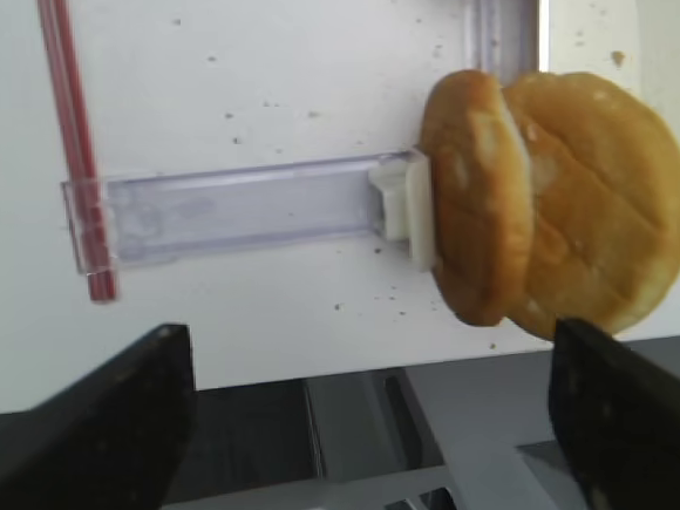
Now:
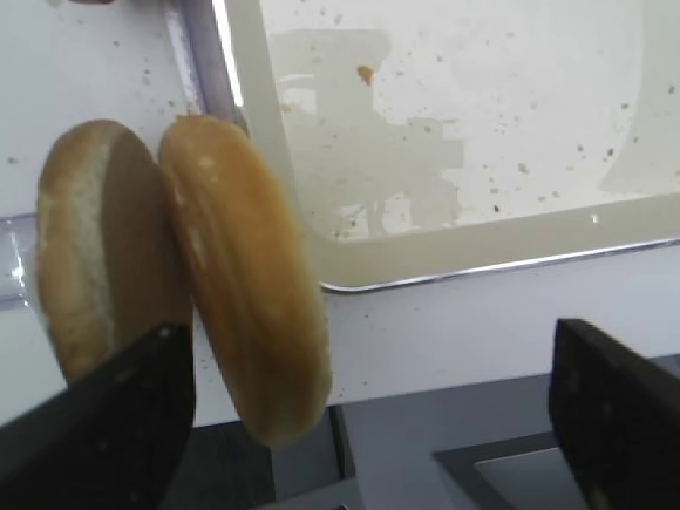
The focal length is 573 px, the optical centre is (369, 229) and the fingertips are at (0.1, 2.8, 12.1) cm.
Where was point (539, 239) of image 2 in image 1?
out of view
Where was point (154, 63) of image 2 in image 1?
[446, 40]
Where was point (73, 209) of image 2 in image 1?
[507, 124]
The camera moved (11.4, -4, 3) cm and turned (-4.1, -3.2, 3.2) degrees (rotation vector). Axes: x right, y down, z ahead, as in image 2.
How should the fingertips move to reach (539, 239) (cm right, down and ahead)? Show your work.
Match in image 1: out of view, so can't triangulate
Depth ~ 20.8 cm
Right of the camera = (x - centre x) * depth / focal length = (539 - 369) * 20.8 / 573 = 6.2 cm
Down from the camera = (y - centre y) * depth / focal length = (239 - 229) * 20.8 / 573 = 0.4 cm
From the fingertips = (right, down, depth) - fingertips = (6.2, 0.4, 20.8) - (0.1, 2.8, 12.1) = (6.1, -2.4, 8.7) cm
Between the fingers? no
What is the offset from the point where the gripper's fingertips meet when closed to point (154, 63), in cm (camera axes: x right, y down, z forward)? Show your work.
Match in image 1: (446, 40)
Lens distortion: small
Corrected for the turn = (446, 40) rotated by (4.1, 3.2, -3.2) degrees = (469, -14)
Disparity in x = 469 - 154 = 315 px
Pixels from centre = 469 - 369 = 100 px
Depth = (focal length * move right - pixels from centre * move ahead) / disparity = (573 * 11.4 - 100 * 3) / 315 = (6532.2 - 300) / 315 = 6232.2 / 315 = 19.8 cm
Right of the camera = (x - centre x) * depth / focal length = (154 - 369) * 19.8 / 573 = -7.4 cm
Down from the camera = (y - centre y) * depth / focal length = (63 - 229) * 19.8 / 573 = -5.7 cm
From the fingertips = (right, down, depth) - fingertips = (-7.4, -5.7, 19.8) - (0.1, 2.8, 12.1) = (-7.5, -8.5, 7.7) cm
Between the fingers? no
